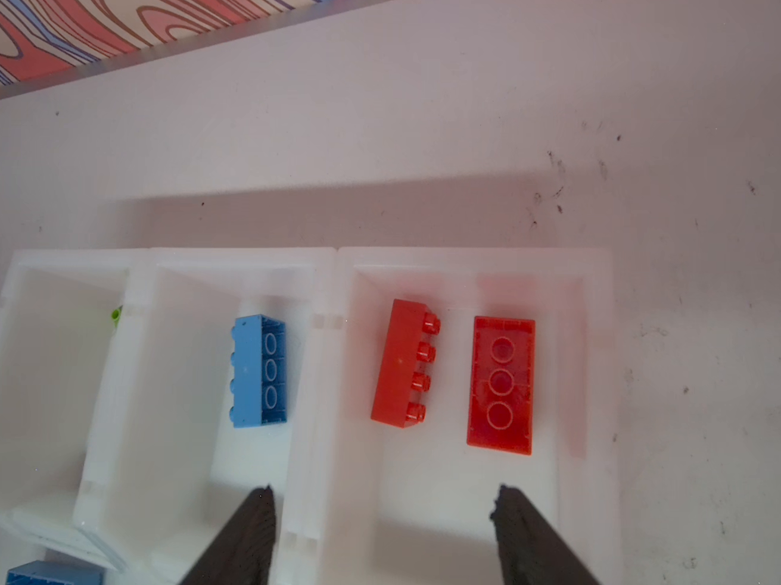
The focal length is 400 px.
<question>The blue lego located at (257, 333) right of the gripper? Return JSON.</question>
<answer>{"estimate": false}</answer>
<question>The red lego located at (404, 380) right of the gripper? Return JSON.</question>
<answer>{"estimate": true}</answer>
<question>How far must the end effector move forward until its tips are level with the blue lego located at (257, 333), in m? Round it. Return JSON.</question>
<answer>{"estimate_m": 0.15}</answer>
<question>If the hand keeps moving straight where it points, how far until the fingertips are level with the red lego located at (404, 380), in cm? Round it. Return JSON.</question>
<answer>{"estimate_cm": 11}</answer>
